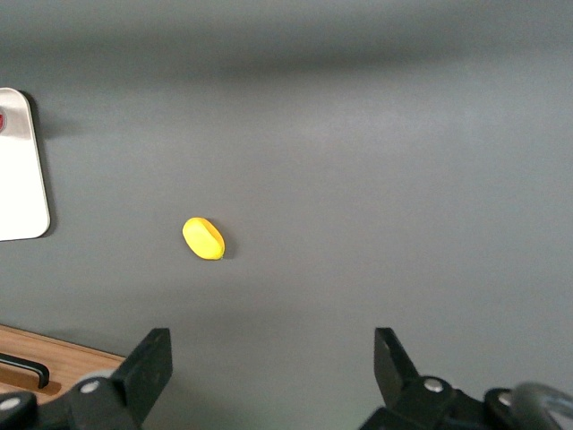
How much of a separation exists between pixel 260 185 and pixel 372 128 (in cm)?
20.6

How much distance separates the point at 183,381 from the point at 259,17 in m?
0.645

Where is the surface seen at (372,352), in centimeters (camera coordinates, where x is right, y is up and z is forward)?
(14.6, -25.5, 64.9)

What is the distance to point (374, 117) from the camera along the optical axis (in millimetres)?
575

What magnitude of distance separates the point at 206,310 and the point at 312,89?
42.1 cm

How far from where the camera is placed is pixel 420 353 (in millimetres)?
654

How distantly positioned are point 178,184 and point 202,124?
107 mm

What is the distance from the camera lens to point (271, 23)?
55.8cm

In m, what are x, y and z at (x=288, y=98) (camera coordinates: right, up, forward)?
(-0.005, 0.184, 0.575)

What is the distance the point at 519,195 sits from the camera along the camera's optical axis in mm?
588

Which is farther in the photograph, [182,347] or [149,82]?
[182,347]

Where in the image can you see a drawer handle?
[23,365]

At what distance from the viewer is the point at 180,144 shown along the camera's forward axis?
590 millimetres

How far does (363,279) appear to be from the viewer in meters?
0.619

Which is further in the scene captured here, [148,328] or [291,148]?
[148,328]

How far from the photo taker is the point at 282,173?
593 mm

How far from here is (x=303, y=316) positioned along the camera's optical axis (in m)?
0.631

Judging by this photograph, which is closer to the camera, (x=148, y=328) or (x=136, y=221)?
(x=136, y=221)
